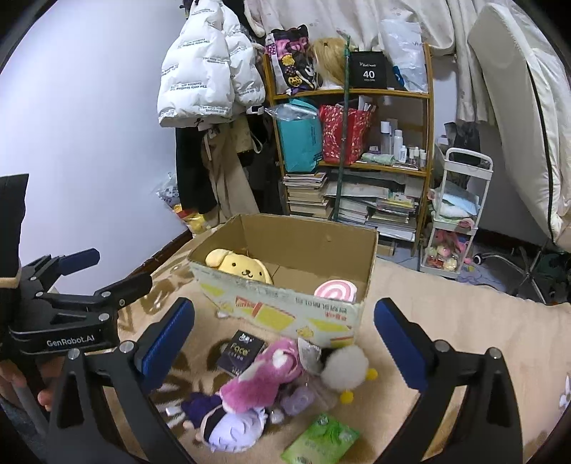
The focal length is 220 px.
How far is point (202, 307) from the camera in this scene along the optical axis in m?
0.357

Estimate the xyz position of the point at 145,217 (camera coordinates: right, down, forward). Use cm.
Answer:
(-77.9, -10.7, 105.4)

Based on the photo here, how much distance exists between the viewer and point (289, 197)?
1095mm

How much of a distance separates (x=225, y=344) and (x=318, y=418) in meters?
0.172

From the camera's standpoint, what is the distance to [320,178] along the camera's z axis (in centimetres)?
96.6

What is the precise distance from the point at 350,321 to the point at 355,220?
869 millimetres

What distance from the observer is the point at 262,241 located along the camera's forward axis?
40.6cm

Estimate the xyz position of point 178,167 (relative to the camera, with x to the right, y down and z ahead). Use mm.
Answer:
(-521, -343, 955)

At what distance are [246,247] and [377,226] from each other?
0.773 m

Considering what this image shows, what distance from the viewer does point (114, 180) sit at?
84.9cm

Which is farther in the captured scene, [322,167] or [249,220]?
[322,167]

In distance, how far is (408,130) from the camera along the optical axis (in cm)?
85.3

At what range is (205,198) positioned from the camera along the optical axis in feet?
3.449

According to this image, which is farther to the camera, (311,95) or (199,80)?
(311,95)

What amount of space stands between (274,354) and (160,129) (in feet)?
4.087

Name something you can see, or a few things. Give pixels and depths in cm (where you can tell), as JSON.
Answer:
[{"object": "purple-haired doll", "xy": [228, 425]}, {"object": "white pompom plush", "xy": [344, 368], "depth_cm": 20.7}, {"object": "wooden bookshelf", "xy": [385, 169], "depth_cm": 82.1}, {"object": "green packet", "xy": [321, 441]}, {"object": "pink swirl plush", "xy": [335, 289], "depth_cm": 28.4}, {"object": "open cardboard box", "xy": [286, 311], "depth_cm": 25.2}]

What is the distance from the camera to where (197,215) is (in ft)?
3.651

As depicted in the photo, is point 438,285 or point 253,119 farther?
point 253,119
